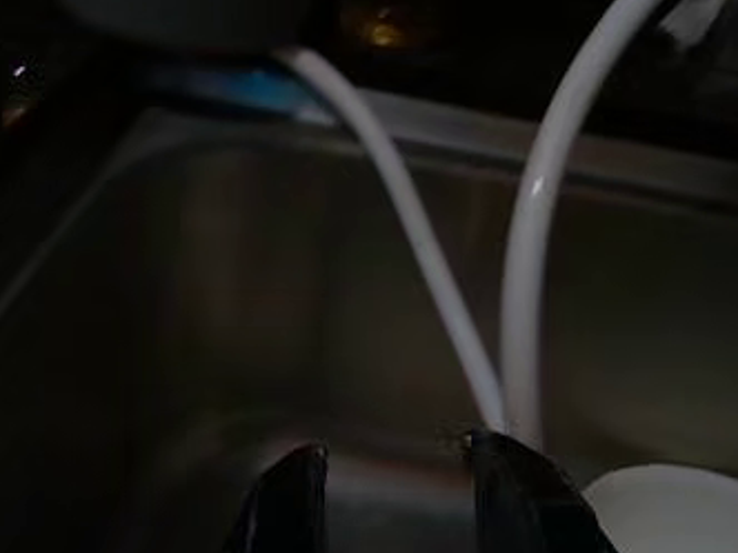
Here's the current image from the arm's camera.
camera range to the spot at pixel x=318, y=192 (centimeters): 39
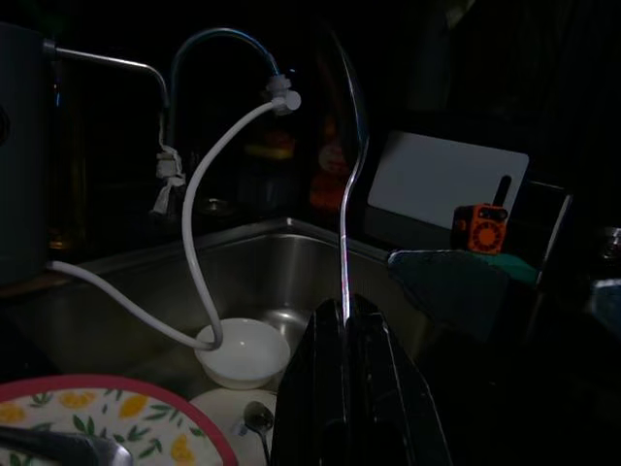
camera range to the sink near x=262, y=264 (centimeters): 73
